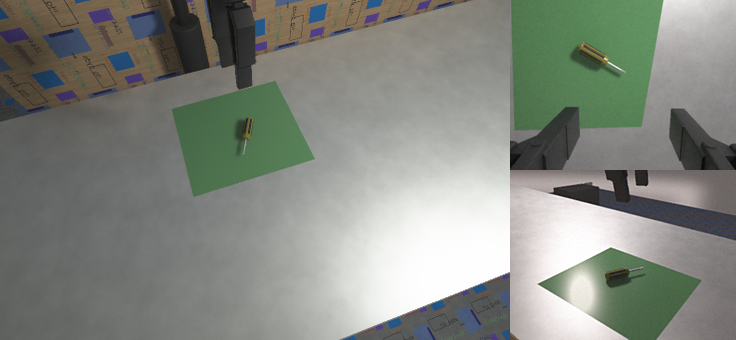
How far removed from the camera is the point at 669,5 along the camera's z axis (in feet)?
0.941

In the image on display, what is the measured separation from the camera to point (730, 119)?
430 millimetres

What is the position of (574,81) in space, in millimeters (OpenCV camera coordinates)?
(-89, -8, 304)

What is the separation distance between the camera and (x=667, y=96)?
1.185 ft

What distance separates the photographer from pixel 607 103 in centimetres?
33.6

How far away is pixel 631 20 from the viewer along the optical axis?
0.284 metres

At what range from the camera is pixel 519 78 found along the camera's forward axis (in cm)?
28.2

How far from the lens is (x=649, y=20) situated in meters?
0.290

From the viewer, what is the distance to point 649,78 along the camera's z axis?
335 mm

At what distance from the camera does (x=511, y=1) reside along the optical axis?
237 mm
